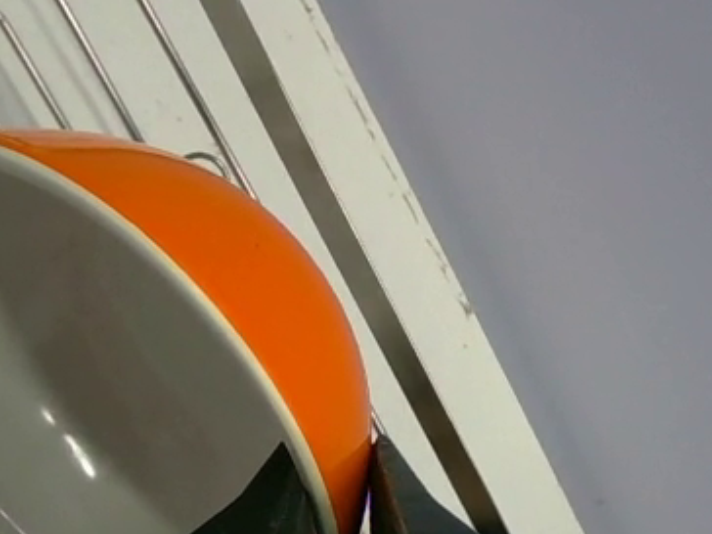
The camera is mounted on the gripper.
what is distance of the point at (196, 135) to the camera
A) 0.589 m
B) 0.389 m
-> B)
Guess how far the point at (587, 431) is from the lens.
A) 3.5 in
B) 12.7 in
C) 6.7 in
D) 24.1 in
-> D)
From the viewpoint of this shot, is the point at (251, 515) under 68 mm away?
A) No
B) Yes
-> A)
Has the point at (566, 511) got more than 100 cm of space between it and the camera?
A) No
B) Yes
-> A)
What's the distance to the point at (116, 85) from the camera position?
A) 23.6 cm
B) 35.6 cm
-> B)
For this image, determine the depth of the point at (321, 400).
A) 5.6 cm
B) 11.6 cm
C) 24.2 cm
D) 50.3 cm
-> B)
